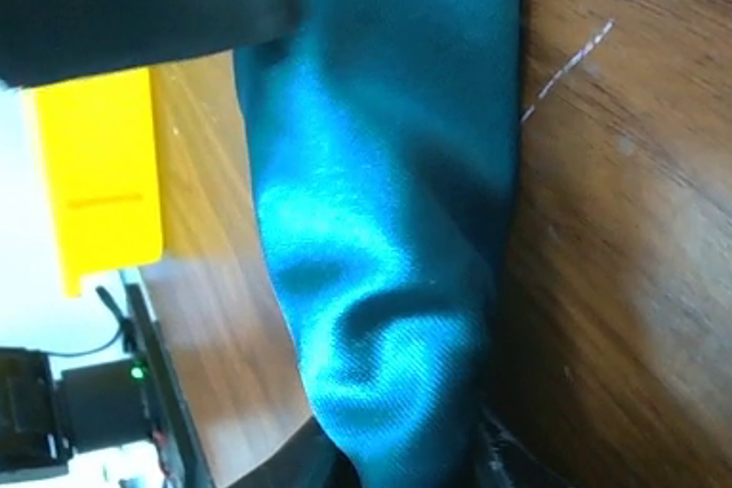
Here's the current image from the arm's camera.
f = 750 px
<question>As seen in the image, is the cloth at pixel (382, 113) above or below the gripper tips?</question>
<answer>above</answer>
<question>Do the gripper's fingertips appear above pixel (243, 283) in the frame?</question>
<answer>no</answer>
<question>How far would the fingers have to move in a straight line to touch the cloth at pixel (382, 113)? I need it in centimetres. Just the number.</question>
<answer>6.2</answer>
